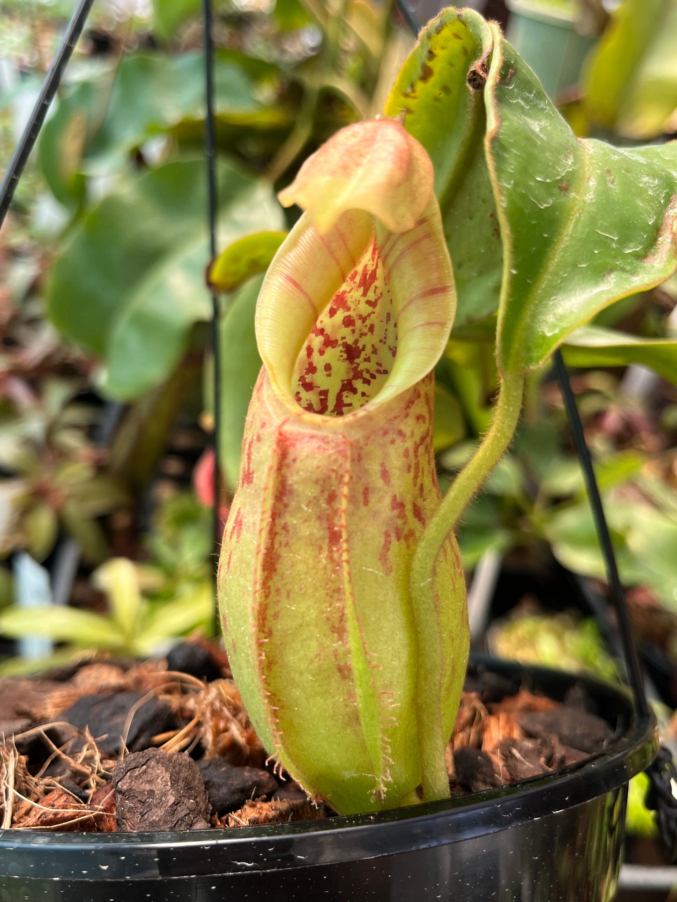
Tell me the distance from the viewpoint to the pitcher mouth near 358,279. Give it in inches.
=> Somewhere near 7.2 inches.
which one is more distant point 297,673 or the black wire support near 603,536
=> The black wire support near 603,536.
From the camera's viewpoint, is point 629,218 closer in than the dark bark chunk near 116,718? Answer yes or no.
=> Yes
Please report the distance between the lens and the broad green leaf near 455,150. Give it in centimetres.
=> That's 19.0 centimetres.
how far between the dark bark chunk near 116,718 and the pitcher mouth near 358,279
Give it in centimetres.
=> I'd say 10.4 centimetres.
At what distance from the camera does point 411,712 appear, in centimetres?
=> 17.1 centimetres.
